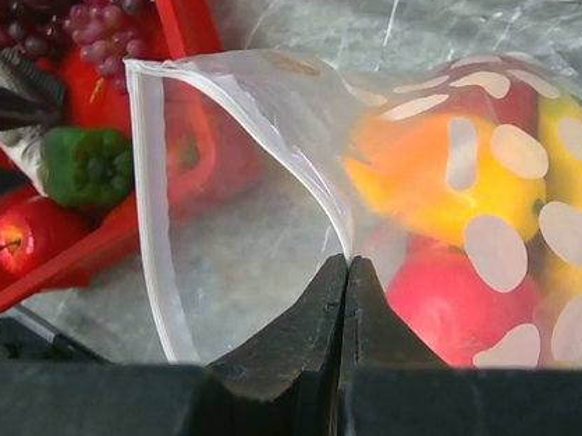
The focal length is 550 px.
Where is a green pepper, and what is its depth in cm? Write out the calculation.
Location: (87, 170)
Edge pixels: (87, 128), (87, 206)
Size in the image = 206 - 128 = 78 px
Physical size ~ 6.7 cm
Distance = focal length * physical size / size in the image = 550 * 6.7 / 78 = 47.2 cm
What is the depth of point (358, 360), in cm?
8.0
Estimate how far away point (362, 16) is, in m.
0.416
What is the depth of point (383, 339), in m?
0.089
